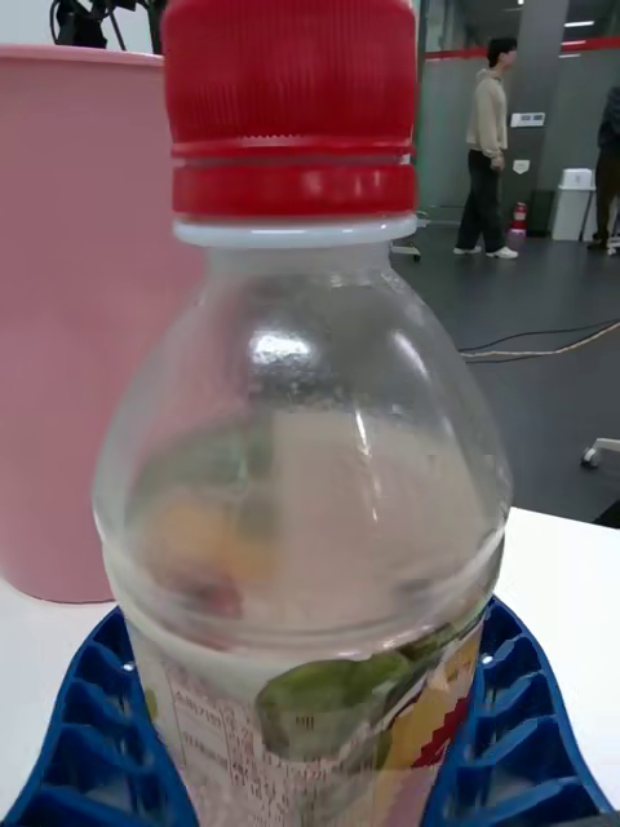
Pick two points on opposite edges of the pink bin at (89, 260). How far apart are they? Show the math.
Physical size ~ 22.1 cm
Opposite edges: (100, 52), (100, 600)
Size in pixels = 600 - 52 = 548 px
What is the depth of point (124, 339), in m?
0.189
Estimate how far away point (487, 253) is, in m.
4.909
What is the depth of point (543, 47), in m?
4.900
